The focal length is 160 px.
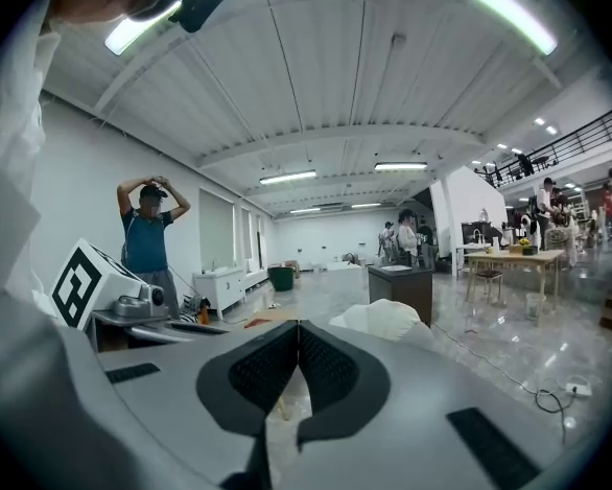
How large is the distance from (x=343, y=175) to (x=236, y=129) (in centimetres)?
289.8

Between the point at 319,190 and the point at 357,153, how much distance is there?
199.0cm

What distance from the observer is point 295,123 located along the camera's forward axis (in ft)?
6.602

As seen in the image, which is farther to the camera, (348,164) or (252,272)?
(252,272)

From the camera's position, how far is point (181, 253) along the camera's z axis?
2208 mm

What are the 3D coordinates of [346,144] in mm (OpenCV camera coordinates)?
(770, -1889, 2637)

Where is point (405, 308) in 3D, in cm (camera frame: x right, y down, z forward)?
(81.9, 52.4, 113.0)

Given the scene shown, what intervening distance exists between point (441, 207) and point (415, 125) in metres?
3.119

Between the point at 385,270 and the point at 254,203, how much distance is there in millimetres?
4564

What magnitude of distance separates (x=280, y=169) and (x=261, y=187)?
1171mm

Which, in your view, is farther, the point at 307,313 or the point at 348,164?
the point at 348,164

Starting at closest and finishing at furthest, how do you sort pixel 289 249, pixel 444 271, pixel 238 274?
pixel 238 274
pixel 444 271
pixel 289 249

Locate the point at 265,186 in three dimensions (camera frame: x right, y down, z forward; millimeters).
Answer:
(-1145, -1674, 4262)

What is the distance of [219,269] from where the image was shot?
3161mm

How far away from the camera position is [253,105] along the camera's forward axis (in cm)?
154.4

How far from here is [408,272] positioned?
4.826 ft

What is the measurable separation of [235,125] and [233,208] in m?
2.743

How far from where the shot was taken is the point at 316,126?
211.2 centimetres

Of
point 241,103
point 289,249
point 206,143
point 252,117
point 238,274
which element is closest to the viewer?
point 241,103

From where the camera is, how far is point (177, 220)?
7.071 feet

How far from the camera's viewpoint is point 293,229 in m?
5.671

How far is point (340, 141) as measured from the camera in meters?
2.530
